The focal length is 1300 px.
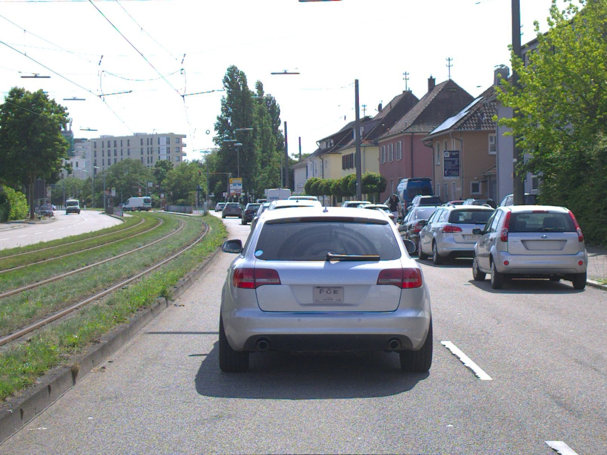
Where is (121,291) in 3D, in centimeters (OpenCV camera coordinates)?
(-279, 98, 1999)

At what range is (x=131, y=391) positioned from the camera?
10.5 meters

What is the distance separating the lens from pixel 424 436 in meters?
8.54

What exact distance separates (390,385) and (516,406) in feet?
4.27

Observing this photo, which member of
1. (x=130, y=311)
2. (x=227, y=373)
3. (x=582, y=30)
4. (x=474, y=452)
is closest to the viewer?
(x=474, y=452)

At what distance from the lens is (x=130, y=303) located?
668 inches

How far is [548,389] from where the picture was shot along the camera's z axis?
35.3 feet

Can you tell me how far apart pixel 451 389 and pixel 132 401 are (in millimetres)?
2595

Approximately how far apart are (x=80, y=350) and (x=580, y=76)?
2977 cm

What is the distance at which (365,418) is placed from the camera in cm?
922

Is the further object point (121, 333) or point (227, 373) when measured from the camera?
point (121, 333)

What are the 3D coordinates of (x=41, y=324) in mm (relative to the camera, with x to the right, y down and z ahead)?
(-2970, 1099, 14806)

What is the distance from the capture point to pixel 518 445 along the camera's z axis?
325 inches

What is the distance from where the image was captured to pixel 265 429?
8800 millimetres

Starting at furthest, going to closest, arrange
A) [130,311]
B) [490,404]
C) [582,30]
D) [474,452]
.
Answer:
[582,30], [130,311], [490,404], [474,452]

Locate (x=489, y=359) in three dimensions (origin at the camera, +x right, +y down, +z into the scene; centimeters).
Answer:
(181, 128, 1266)

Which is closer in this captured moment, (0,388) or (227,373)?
(0,388)

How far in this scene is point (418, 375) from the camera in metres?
11.0

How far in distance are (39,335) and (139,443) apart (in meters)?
5.55

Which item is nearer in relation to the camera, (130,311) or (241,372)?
(241,372)

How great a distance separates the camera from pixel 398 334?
1017cm

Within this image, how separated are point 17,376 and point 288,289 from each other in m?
2.18

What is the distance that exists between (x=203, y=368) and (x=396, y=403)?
2.59 m
